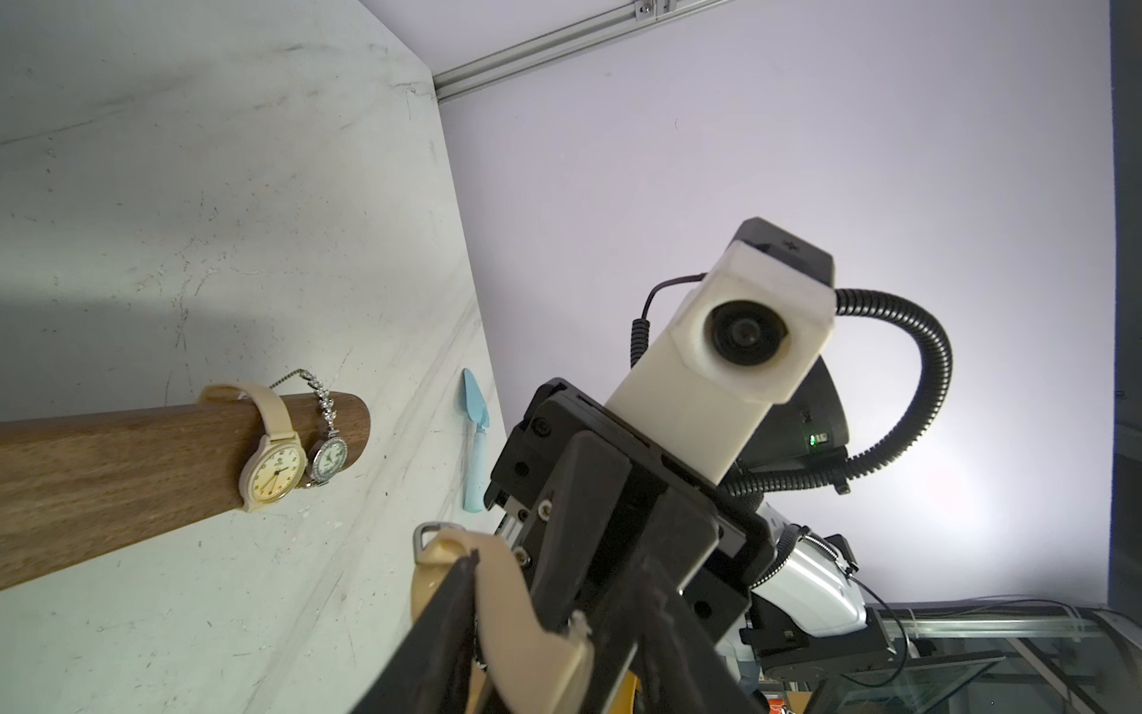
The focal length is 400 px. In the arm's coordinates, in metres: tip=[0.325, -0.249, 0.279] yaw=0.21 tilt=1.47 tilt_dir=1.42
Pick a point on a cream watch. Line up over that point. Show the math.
Cream watch: at (272, 470)
Going straight down, the gripper lands: left of the image
Gap right in the image ≈ 0.042 m
Gap up in the image ≈ 0.070 m
Image right, in the arm's axes = (cos(yaw), sin(yaw)) = (cos(0.21), sin(0.21)) = (0.978, 0.208)
Image up, in the arm's axes = (-sin(yaw), cos(yaw)) = (-0.208, 0.978)
Move = gap right × image right + gap up × image up = 0.042 × (0.978, 0.208) + 0.070 × (-0.208, 0.978) = (0.027, 0.077) m
Goal = tip + move = (0.325, -0.249) + (0.027, 0.077) = (0.352, -0.172) m
Distance to move = √(0.027² + 0.077²) = 0.082 m
Already lined up (within 0.02 m)? 0.082 ≥ 0.02, so no
